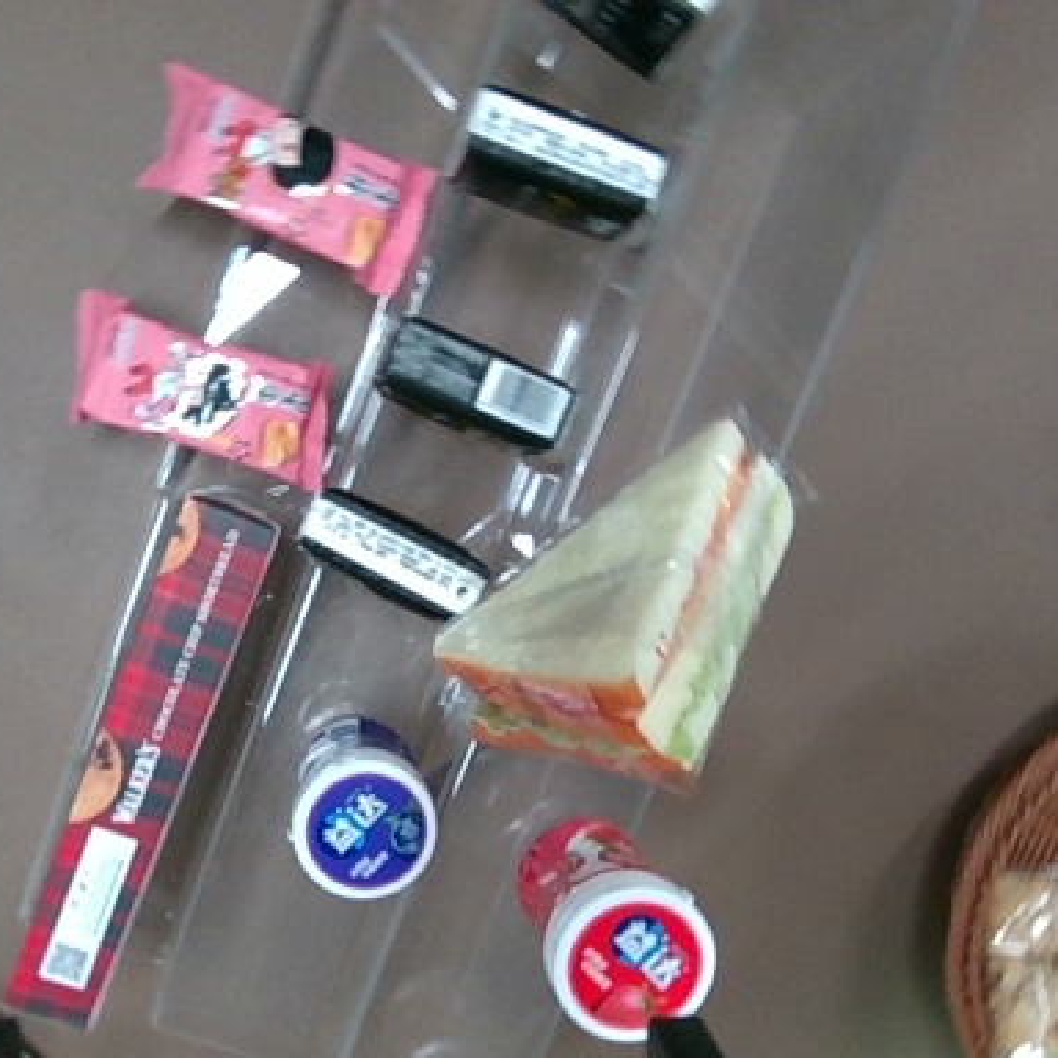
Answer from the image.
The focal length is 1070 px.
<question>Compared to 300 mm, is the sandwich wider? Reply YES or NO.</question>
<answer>NO</answer>
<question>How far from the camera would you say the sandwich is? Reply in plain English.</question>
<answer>It's 312 mm away.</answer>
